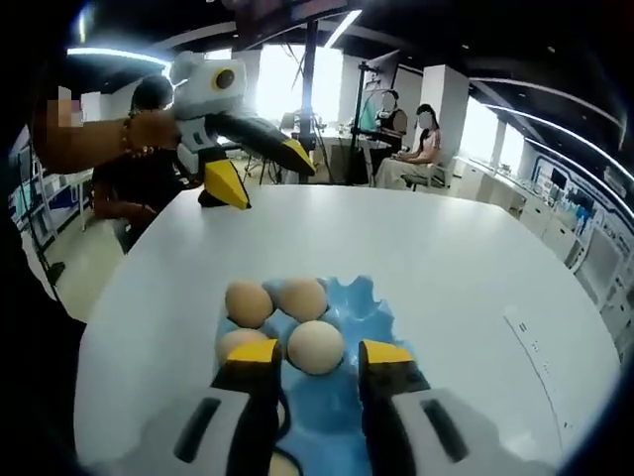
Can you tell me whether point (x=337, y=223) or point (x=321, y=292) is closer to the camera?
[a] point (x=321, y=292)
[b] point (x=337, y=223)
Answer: a
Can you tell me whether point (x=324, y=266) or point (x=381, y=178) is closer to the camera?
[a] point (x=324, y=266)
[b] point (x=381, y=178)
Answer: a
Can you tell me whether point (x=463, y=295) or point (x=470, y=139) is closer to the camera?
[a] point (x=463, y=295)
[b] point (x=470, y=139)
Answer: a
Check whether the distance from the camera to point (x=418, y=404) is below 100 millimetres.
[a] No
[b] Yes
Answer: b
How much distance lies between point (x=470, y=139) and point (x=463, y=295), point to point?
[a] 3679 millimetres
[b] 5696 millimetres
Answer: b
